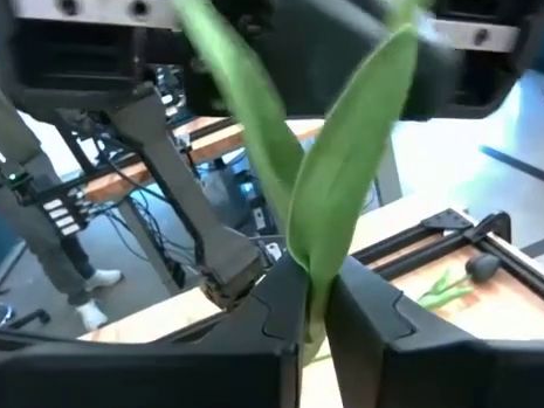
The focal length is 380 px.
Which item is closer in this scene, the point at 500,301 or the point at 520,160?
the point at 500,301

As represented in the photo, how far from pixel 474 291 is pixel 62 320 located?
7.605ft

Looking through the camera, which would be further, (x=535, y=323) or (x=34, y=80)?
(x=535, y=323)

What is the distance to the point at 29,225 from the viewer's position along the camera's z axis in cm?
174.7

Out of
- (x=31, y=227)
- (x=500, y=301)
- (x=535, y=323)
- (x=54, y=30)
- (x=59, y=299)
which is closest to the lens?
(x=54, y=30)

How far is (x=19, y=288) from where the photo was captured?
2715mm

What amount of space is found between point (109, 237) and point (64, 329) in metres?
0.85

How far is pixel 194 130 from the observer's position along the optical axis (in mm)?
1602

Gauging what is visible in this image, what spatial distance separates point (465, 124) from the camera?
2719 mm

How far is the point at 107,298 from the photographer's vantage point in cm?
221.5

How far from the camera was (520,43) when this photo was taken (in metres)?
0.14

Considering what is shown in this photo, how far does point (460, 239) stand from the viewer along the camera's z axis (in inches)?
22.92

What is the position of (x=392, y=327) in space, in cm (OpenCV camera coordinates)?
(2.0, 2.1, 6.3)

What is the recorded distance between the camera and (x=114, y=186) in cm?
152.6

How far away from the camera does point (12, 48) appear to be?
11.3 centimetres

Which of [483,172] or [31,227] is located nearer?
[31,227]

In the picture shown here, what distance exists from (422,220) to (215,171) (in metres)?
2.54

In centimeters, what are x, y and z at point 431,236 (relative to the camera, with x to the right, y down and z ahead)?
(26.3, 5.4, 61.9)

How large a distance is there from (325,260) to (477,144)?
2720 millimetres

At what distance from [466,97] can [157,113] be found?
0.40 meters

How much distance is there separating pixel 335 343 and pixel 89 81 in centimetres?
11.6

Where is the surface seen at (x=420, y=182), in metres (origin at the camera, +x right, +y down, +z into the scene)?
(0.908, -0.129, 2.290)

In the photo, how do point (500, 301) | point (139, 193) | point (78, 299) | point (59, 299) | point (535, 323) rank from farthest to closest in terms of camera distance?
point (59, 299) → point (78, 299) → point (139, 193) → point (500, 301) → point (535, 323)
